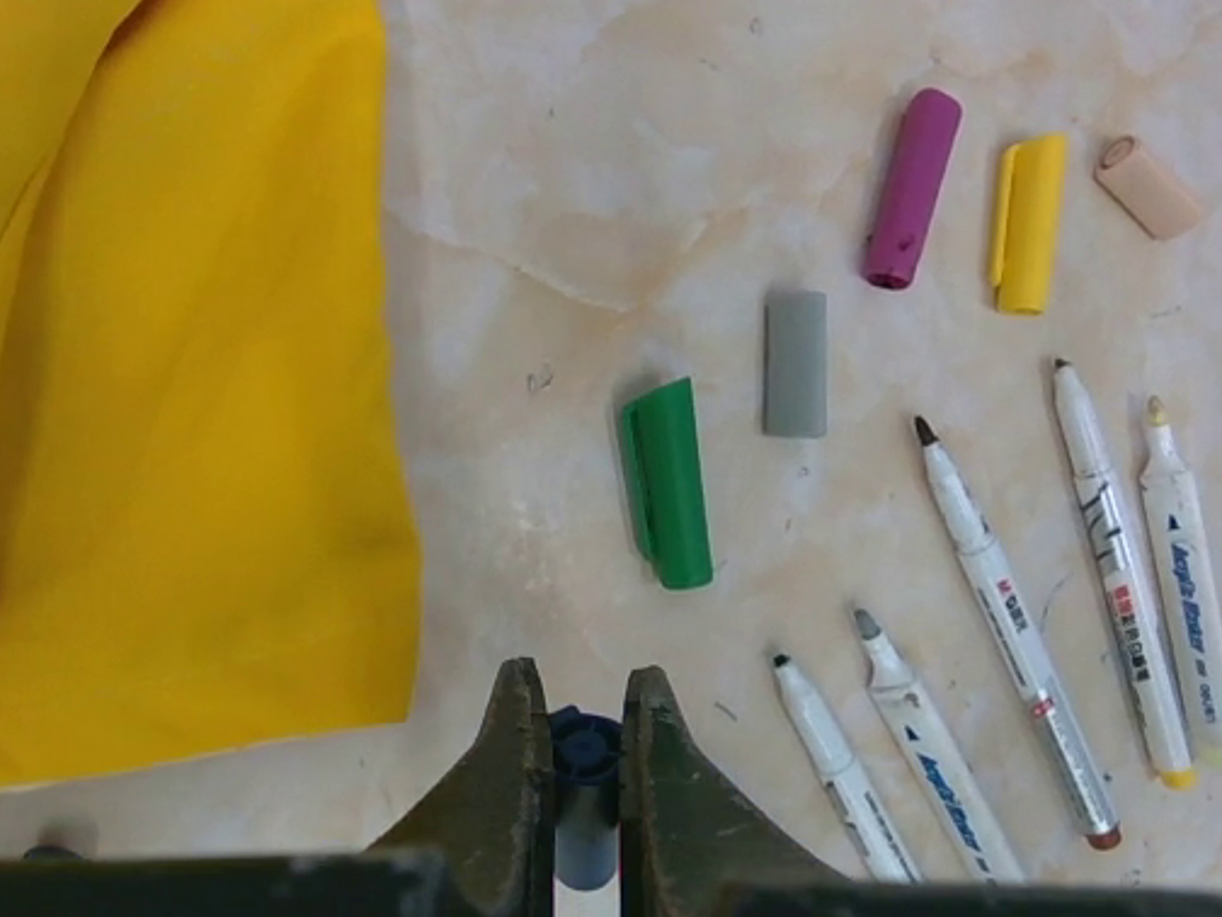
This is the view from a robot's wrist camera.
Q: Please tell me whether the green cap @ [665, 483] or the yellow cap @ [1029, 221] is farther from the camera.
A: The yellow cap.
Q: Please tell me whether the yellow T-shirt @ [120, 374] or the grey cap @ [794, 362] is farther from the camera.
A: The grey cap.
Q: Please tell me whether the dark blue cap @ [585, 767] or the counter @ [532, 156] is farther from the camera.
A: The counter.
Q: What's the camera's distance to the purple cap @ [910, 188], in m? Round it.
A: 0.21 m.
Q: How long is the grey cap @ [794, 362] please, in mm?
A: 31 mm.
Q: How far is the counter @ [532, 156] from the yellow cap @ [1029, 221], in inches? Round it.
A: 5 in.
